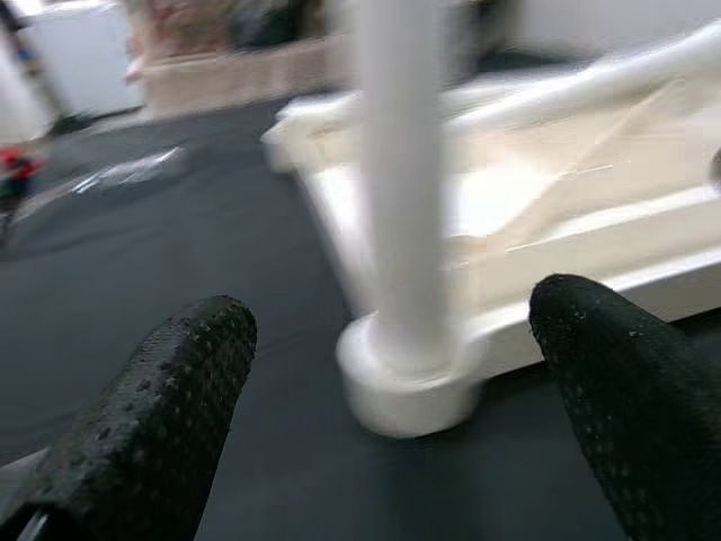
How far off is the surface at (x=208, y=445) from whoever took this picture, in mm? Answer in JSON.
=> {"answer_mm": 74}
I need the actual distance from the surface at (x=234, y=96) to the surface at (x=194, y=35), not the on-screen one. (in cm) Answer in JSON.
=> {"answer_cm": 15.1}
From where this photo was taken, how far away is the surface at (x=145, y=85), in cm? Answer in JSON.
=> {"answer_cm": 103.7}
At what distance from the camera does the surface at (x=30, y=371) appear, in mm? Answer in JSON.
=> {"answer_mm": 264}
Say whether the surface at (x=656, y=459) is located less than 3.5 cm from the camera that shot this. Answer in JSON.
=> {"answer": false}
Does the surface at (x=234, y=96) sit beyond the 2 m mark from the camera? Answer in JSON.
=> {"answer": false}
